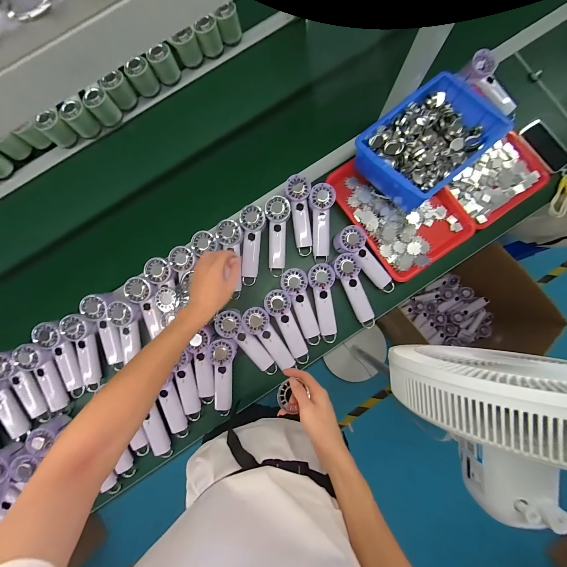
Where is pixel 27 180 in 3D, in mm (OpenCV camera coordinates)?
(-763, -307, 750)

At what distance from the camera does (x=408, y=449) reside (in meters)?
1.358

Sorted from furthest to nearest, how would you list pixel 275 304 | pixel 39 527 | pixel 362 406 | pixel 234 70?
1. pixel 362 406
2. pixel 234 70
3. pixel 275 304
4. pixel 39 527

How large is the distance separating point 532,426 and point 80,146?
1120mm

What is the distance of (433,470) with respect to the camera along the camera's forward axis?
1337 millimetres

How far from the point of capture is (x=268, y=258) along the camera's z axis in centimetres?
64.4

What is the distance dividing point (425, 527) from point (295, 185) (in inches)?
74.80

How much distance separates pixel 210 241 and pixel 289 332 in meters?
0.293

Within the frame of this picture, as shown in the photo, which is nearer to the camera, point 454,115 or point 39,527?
point 39,527

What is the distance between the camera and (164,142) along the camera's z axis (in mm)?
850

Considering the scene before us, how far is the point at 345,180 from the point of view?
26.35 inches

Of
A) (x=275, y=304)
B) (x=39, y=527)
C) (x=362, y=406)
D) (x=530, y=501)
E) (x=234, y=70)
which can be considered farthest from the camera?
(x=362, y=406)

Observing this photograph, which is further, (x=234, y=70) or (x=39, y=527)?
(x=234, y=70)

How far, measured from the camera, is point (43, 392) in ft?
2.013

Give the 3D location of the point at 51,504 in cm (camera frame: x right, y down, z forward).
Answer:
(-22.9, 21.8, 24.7)

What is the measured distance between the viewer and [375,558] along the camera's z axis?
0.306m

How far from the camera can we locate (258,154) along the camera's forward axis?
31.11 inches

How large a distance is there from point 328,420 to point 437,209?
0.586 m

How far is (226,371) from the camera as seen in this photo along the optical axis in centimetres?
59.8

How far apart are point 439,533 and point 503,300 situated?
127.7cm

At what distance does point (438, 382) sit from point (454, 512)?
5.205 feet

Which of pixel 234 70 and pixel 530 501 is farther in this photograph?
pixel 234 70

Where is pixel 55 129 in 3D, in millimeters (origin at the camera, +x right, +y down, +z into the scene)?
(-610, -412, 672)
